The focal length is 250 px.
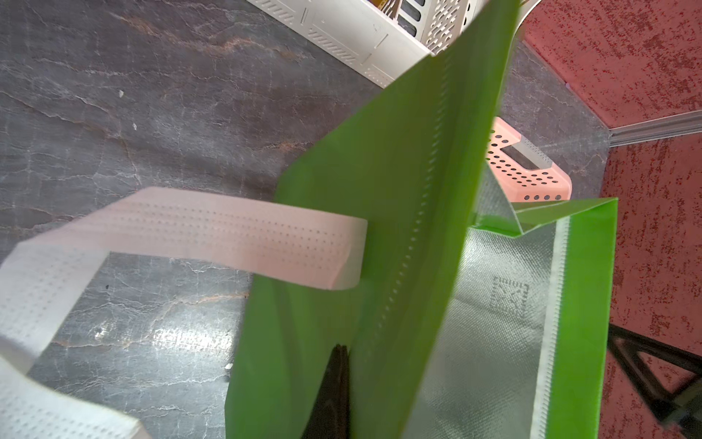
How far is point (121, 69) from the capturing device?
0.231 meters

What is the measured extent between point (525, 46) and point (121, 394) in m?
0.757

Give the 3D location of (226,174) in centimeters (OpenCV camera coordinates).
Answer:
(-13.4, -4.4, 27.0)

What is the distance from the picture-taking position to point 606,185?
642 millimetres

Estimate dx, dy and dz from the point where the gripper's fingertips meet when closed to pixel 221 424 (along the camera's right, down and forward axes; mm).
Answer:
(-143, 167, 181)

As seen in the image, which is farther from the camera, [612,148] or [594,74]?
[612,148]

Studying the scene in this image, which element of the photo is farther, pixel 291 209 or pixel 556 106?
pixel 556 106

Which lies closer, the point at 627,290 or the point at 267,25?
the point at 267,25

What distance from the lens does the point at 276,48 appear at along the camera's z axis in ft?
0.937

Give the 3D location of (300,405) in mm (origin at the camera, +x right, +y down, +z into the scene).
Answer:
(-23, 85, 118)

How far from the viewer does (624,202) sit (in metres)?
0.603

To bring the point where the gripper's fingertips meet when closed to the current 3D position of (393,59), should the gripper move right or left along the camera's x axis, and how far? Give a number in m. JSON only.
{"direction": "right", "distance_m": 0.052}

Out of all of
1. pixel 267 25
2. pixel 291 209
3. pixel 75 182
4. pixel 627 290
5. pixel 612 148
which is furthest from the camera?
pixel 612 148

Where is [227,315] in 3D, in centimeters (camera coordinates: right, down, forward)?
(-13.5, 10.2, 27.5)

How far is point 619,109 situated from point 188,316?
36.50 inches

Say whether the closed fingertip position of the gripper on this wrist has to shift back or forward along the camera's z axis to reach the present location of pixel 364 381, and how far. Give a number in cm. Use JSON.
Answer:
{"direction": "back", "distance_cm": 2.3}

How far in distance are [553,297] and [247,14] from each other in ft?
1.360

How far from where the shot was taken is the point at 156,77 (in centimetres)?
24.2

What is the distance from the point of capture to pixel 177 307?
256 mm

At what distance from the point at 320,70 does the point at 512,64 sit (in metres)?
0.372

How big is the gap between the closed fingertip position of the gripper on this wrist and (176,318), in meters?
0.245

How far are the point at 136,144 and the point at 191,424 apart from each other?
0.279m

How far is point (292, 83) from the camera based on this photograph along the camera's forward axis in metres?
0.294

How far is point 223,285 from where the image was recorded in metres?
0.273

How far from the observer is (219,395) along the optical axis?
0.275 m

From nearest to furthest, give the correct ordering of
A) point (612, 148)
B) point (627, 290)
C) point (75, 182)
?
point (75, 182) < point (627, 290) < point (612, 148)

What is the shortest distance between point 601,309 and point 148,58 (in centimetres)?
47.7
